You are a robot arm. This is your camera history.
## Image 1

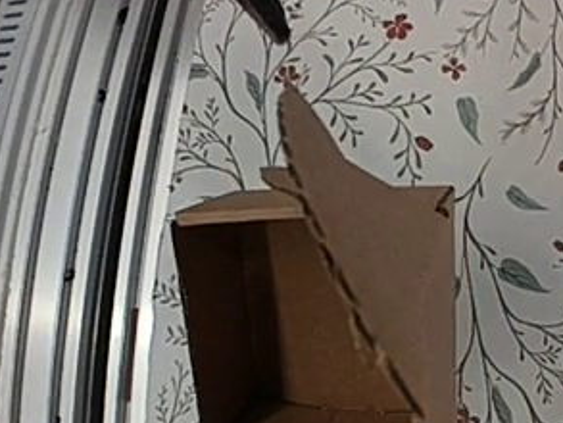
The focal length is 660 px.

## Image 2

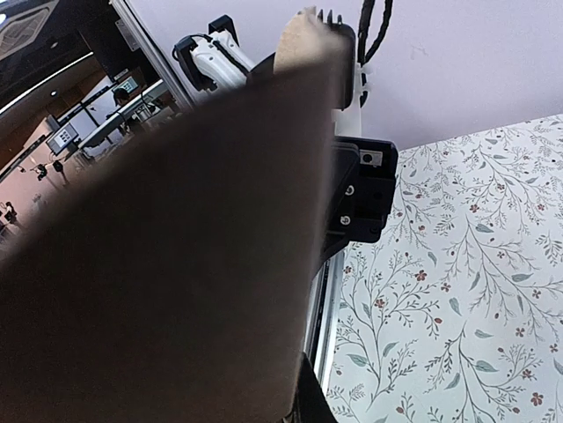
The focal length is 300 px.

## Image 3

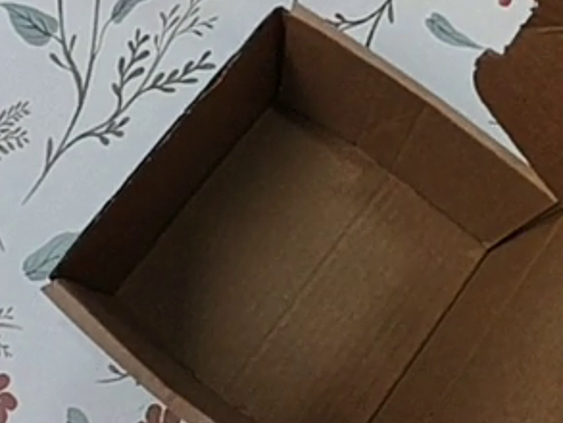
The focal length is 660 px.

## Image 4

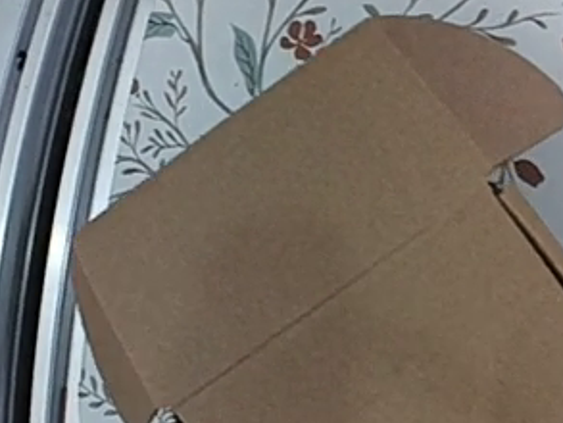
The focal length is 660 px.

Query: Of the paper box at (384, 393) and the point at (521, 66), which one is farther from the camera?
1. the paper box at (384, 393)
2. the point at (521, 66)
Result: 2
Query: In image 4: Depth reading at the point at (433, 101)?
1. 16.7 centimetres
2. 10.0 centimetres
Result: 1
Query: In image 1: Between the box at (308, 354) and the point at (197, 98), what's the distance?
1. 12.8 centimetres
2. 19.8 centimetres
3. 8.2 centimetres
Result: 2
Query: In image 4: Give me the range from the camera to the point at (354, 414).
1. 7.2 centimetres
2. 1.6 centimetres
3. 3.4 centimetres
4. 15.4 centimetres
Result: 4
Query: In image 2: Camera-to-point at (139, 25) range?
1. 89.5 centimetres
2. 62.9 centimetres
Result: 2
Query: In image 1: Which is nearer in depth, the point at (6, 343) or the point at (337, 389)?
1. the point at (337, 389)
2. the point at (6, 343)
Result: 1
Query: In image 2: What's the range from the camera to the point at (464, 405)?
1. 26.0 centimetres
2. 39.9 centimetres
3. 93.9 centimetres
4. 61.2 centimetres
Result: 1
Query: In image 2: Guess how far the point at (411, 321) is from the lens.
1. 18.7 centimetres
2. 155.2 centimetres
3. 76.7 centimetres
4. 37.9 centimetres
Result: 4
